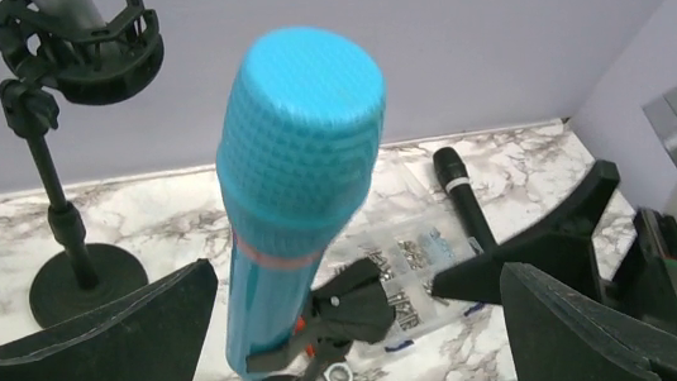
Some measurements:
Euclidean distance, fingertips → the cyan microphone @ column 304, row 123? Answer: Approx. 0.055 metres.
